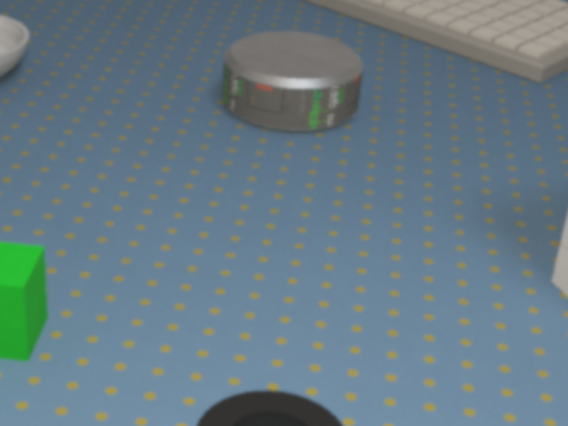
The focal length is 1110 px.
[INFO] farther object (the can near (291, 82) | point (216, 291)): the can near (291, 82)
[INFO] dist the keyboard near (428, 2) to the can near (291, 82): 0.230 meters
[INFO] the keyboard near (428, 2) distance from lens: 0.834 meters
[INFO] point (383, 279) camera distance: 0.532 meters
[INFO] point (274, 71) camera depth: 0.653 meters
[INFO] estimated depth of point (24, 8): 0.814 meters
[INFO] point (22, 2) minus point (24, 38) depth: 0.132 meters
[INFO] point (433, 129) depth from viewpoint: 0.682 meters
